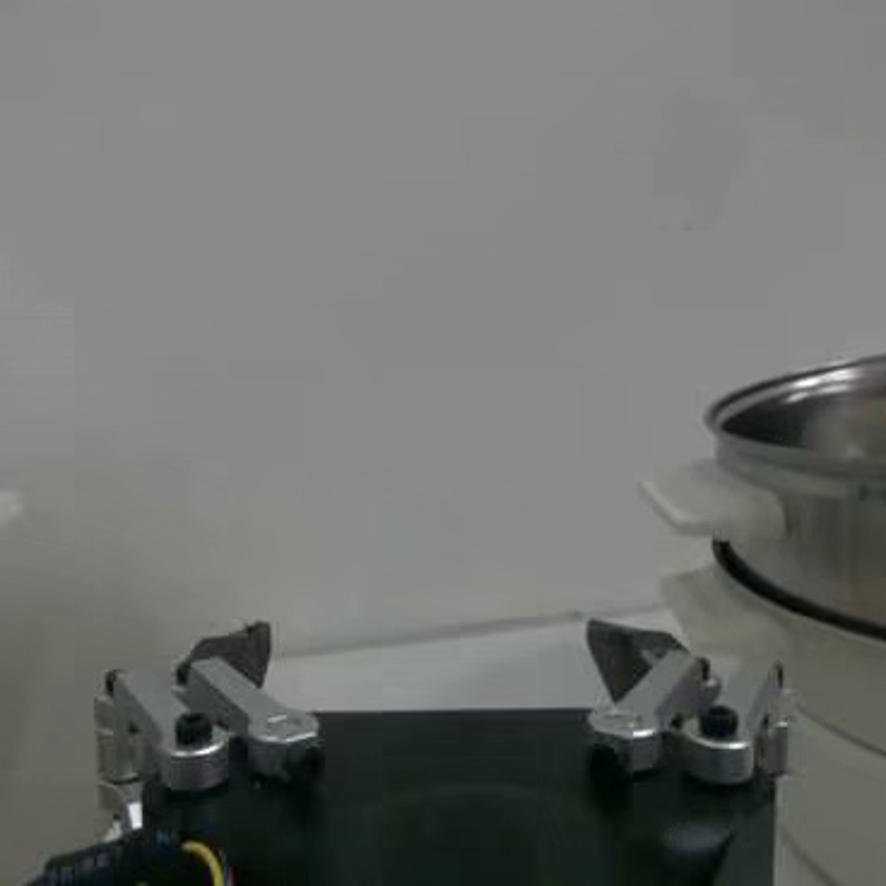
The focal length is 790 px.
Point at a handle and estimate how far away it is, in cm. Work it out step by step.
Pixel: (711, 506)
Edges: (640, 491), (781, 508)
Size in pixels = √((781 − 640)² + (508 − 491)²) = 142 px
Physical size ≈ 7.0 cm
Depth = focal length × physical size / size in pixels = 790 × 7.0 / 142 = 38.9 cm
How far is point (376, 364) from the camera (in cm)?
67.8
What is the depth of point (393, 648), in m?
0.718
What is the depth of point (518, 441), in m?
0.688
